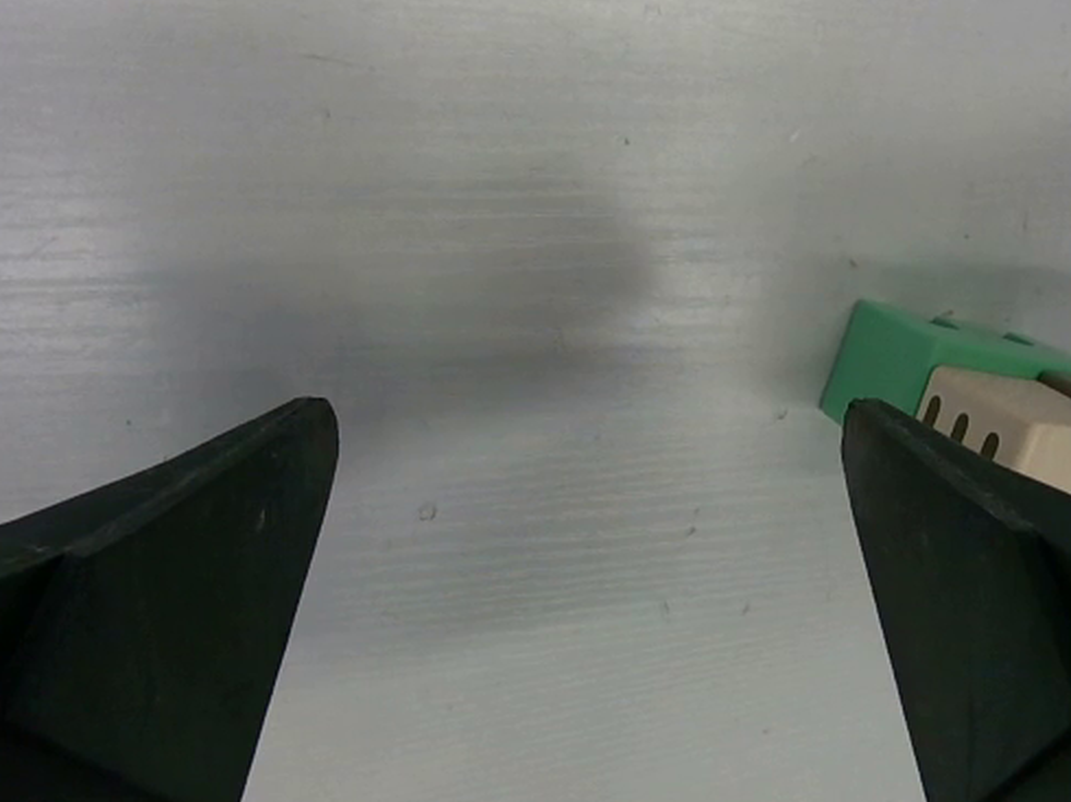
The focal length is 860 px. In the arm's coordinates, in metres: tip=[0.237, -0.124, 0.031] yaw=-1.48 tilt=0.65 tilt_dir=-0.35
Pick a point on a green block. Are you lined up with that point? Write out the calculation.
Green block: pixel (892, 348)
Spot straight below the gripper: (538, 394)
Gap right in the image ≈ 0.076 m
Gap up in the image ≈ 0.007 m
Image right, in the arm's axes = (cos(yaw), sin(yaw)) = (cos(-1.48), sin(-1.48)) = (0.091, -0.996)
Image up, in the arm's axes = (-sin(yaw), cos(yaw)) = (0.996, 0.091)
Move = gap right × image right + gap up × image up = 0.076 × (0.091, -0.996) + 0.007 × (0.996, 0.091) = (0.014, -0.075) m
Target = tip + move = (0.237, -0.124) + (0.014, -0.075) = (0.251, -0.199) m
Distance to move = √(0.014² + (-0.075)²) = 0.076 m
Lined up (within 0.02 m)? 0.076 ≥ 0.02, so no
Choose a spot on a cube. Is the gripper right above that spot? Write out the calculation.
Cube: pixel (1024, 425)
Spot straight below the gripper: (538, 394)
Gap right in the image ≈ 0.078 m
Gap up in the image ≈ 0.004 m
Image right, in the arm's axes = (cos(yaw), sin(yaw)) = (cos(-1.48), sin(-1.48)) = (0.091, -0.996)
Image up, in the arm's axes = (-sin(yaw), cos(yaw)) = (0.996, 0.091)
Move = gap right × image right + gap up × image up = 0.078 × (0.091, -0.996) + 0.004 × (0.996, 0.091) = (0.011, -0.077) m
Target = tip + move = (0.237, -0.124) + (0.011, -0.077) = (0.248, -0.201) m
Distance to move = √(0.011² + (-0.077)²) = 0.078 m
Lined up (within 0.02 m)? 0.078 ≥ 0.02, so no
